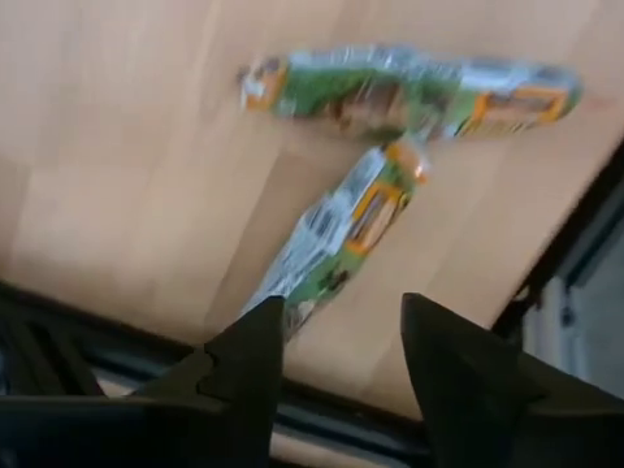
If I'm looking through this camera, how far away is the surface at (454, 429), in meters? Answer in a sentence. The surface at (454, 429) sits 0.063 m from the camera.
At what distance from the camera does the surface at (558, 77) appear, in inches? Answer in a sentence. The surface at (558, 77) sits 6.7 in from the camera.
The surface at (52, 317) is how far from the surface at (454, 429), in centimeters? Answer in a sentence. The straight-line distance between the surface at (454, 429) and the surface at (52, 317) is 18.8 cm.
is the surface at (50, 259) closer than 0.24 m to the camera yes
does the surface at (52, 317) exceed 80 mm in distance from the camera yes
